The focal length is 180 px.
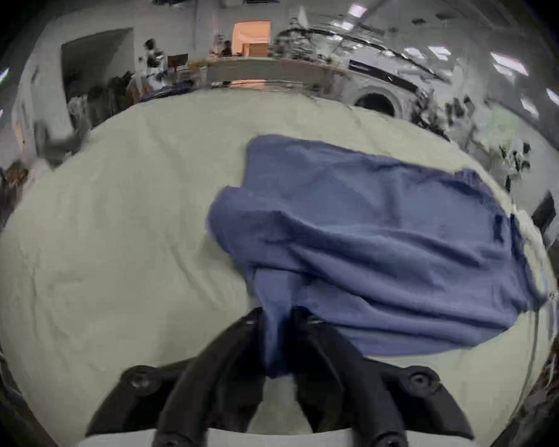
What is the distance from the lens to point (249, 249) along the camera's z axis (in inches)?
3.99

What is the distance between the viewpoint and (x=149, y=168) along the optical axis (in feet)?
0.61

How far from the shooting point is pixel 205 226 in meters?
0.14

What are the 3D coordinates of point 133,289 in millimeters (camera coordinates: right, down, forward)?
(-109, 48, 98)

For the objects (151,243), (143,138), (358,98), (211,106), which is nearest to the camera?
(151,243)

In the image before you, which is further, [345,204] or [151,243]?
[345,204]

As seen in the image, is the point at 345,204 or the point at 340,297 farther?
the point at 345,204

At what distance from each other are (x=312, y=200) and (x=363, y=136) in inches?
10.55

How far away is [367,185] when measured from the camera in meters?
0.18

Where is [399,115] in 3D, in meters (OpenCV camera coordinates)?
(0.934, -0.857, 1.037)

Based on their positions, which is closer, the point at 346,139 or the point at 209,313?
the point at 209,313

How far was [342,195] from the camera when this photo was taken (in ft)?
0.58

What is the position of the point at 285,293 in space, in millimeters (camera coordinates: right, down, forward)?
(3, 37, 91)

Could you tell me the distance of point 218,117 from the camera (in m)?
0.31

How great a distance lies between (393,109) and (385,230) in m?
1.50

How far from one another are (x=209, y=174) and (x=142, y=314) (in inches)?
5.96

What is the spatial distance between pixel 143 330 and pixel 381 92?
158.0 cm

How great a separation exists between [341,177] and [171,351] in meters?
0.22

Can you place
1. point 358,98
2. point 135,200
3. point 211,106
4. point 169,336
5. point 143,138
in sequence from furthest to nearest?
1. point 358,98
2. point 211,106
3. point 143,138
4. point 135,200
5. point 169,336

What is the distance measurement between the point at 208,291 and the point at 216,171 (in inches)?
5.21

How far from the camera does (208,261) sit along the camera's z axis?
123 mm

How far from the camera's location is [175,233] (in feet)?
0.44

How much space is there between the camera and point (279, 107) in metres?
0.40
